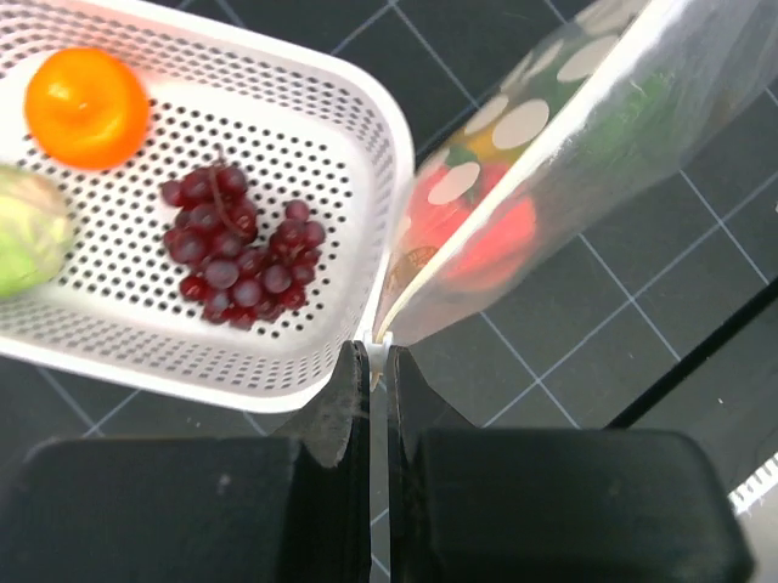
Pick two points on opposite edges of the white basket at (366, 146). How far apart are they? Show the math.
True size ≈ 24.4 cm
Edges: (138, 387), (221, 23)
Size in the image = √((221 − 138)² + (387 − 23)²) = 373 px
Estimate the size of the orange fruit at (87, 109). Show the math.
True size ≈ 8.4 cm
Edges: (54, 159), (120, 61)
Size in the image = √((120 − 54)² + (159 − 61)²) = 118 px
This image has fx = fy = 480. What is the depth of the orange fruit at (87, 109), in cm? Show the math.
Distance = focal length × true size / size in the image = 480 × 8.4 / 118 = 34.2 cm
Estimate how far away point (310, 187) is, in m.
0.39
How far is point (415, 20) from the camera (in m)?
0.40
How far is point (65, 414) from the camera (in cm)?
39.6
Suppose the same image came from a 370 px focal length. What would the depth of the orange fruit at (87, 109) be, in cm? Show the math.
Distance = focal length × true size / size in the image = 370 × 8.4 / 118 = 26.3 cm
